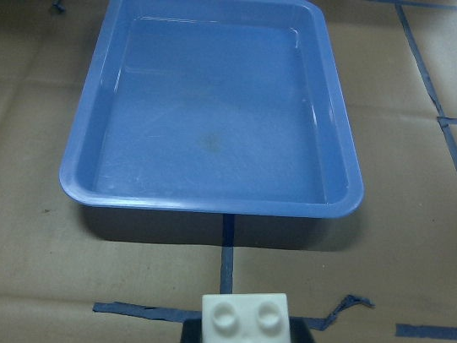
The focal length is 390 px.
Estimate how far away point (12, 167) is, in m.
0.37
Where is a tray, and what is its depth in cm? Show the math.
Pixel: (210, 111)
Opposite edges: (80, 100), (344, 110)
Apparent span = √((344 − 80)² + (110 − 100)²) = 264 px
Physical span ≈ 26.4 cm
Depth = focal length × physical span ÷ apparent span = 390 × 26.4 ÷ 264 = 39.0 cm
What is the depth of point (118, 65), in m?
0.45
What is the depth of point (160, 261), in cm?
32.5
